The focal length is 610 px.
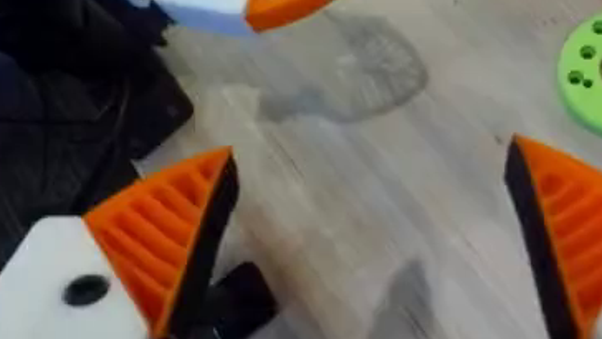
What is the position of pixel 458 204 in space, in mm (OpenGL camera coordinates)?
(111, -24, -418)

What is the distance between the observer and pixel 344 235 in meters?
0.444

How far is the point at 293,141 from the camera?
47.2 cm

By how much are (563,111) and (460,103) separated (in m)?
0.071

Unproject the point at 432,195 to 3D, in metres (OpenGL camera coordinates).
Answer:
(0.094, -0.019, -0.426)

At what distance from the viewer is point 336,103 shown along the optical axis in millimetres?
465

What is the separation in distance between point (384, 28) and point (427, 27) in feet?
0.110

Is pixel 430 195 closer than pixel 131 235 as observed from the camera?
No

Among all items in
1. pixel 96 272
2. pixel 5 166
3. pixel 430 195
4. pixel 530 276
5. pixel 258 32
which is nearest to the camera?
pixel 96 272

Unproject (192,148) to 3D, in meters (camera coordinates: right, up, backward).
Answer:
(-0.087, 0.018, -0.503)

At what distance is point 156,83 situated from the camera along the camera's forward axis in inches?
19.80

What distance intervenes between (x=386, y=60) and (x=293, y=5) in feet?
0.574

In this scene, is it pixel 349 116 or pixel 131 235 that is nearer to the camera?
pixel 131 235

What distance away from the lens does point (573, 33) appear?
39.1cm

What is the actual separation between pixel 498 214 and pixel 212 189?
0.262m

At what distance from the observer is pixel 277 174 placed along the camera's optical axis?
472mm

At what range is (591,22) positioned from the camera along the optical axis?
0.387 meters

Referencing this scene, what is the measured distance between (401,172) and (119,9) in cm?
22.0

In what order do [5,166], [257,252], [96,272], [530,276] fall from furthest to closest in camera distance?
[5,166], [257,252], [530,276], [96,272]

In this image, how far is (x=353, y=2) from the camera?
1.557 feet

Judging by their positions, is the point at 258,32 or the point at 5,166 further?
the point at 5,166

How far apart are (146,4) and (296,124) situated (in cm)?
18.3

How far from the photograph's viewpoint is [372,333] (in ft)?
1.393
